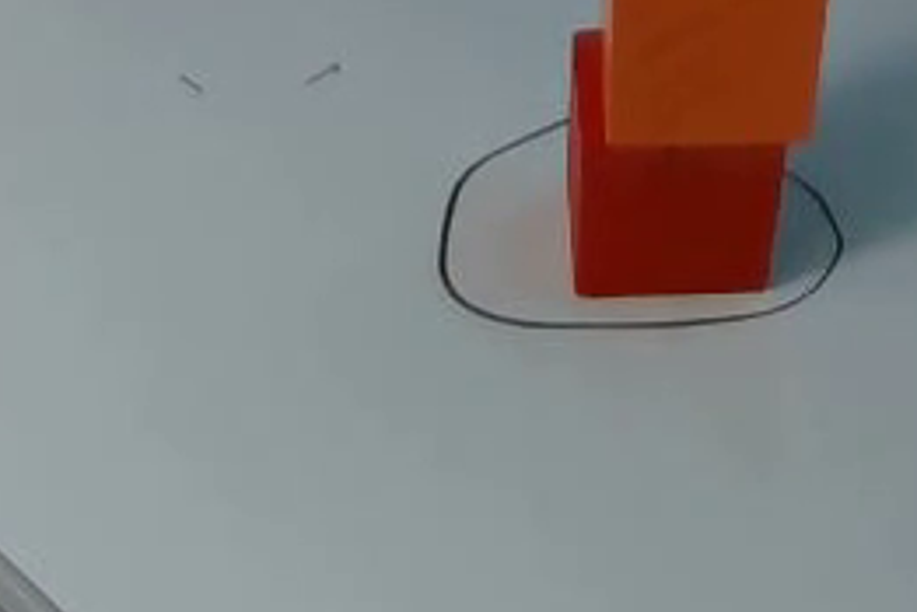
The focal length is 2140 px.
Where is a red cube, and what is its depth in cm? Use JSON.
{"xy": [670, 222], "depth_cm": 54.7}
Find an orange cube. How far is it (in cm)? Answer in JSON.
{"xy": [715, 22], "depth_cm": 49.8}
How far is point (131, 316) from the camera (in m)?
0.58
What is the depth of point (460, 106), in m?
0.62
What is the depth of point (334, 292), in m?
0.58
